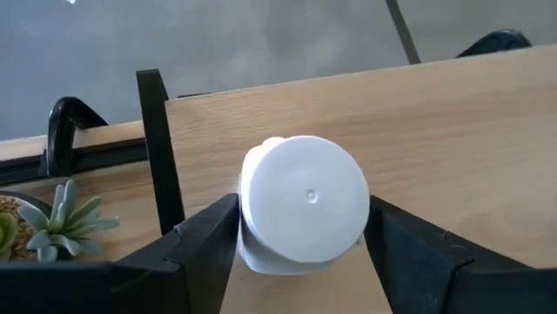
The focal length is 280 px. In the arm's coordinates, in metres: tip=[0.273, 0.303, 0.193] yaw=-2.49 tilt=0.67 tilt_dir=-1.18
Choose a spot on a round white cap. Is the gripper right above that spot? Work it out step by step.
Round white cap: pixel (305, 191)
Where the gripper would land: (306, 208)
Error right in the image ≈ -0.008 m
Error up in the image ≈ 0.002 m
Image right, in the arm's axes = (cos(yaw), sin(yaw)) = (cos(-2.49), sin(-2.49)) = (-0.795, -0.606)
Image up, in the arm's axes = (-sin(yaw), cos(yaw)) = (0.606, -0.795)
Move = error right × image right + error up × image up = -0.008 × (-0.795, -0.606) + 0.002 × (0.606, -0.795) = (0.008, 0.003) m
Goal = tip + move = (0.273, 0.303) + (0.008, 0.003) = (0.281, 0.306) m
Length of the move = √(0.008² + 0.003²) = 0.009 m
Lined up (within 0.02 m)? 0.009 < 0.02, so yes
